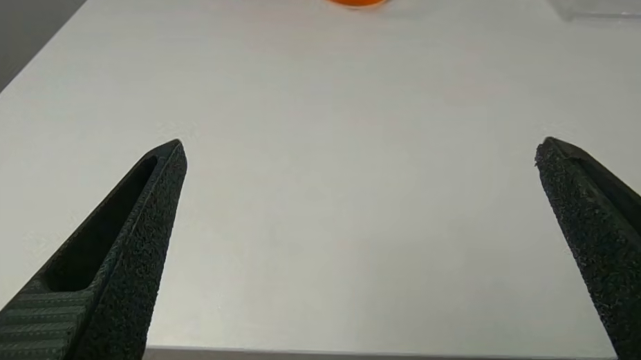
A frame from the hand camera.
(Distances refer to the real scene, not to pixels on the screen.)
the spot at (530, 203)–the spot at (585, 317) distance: 75 millimetres.
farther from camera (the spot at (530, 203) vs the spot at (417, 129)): The spot at (417, 129).
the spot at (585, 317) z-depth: 224 millimetres.
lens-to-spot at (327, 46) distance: 399 millimetres.
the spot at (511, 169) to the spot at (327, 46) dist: 196 millimetres.
